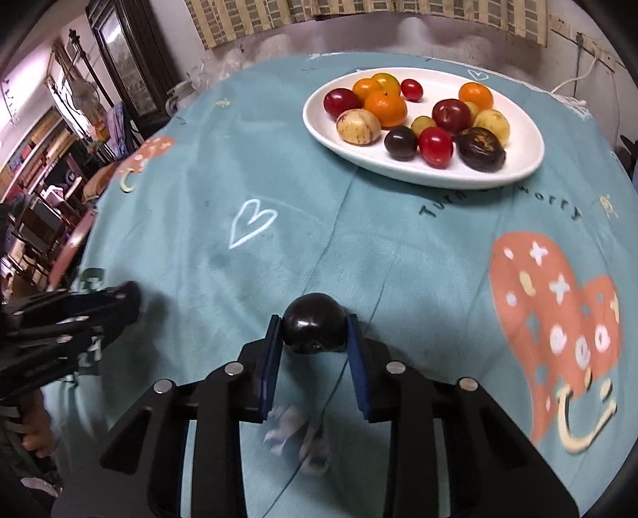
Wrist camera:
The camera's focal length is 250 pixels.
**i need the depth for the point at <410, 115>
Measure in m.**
approx. 0.227 metres

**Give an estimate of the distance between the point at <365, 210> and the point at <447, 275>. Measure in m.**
approx. 0.075 metres

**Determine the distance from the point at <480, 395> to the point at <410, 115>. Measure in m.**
approx. 0.274 metres

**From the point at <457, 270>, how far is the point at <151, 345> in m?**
approx. 0.230 metres

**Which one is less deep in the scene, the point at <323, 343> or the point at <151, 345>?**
the point at <323, 343>

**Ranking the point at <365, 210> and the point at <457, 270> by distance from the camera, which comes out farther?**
the point at <365, 210>

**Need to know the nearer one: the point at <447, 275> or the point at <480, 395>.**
the point at <480, 395>

